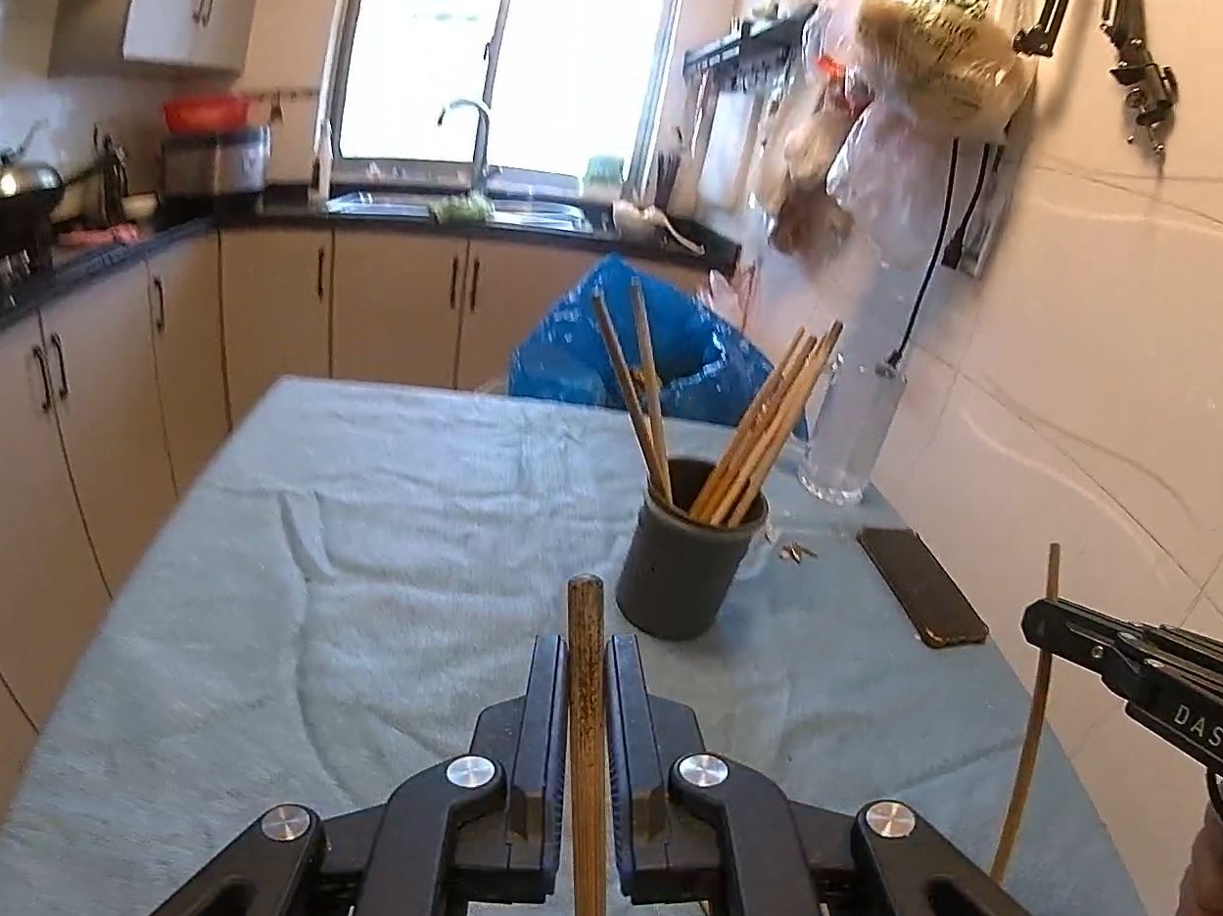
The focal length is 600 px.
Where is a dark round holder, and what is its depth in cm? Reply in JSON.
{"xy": [680, 567], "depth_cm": 36.8}
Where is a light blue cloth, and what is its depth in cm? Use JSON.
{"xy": [358, 575], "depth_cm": 39.2}
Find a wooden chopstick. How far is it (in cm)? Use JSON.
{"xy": [626, 389], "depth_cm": 34.9}
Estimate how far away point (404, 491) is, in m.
0.488
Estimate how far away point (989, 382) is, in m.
0.612
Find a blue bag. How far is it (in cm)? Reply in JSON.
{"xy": [713, 372], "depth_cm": 77.6}
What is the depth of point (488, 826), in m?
0.071
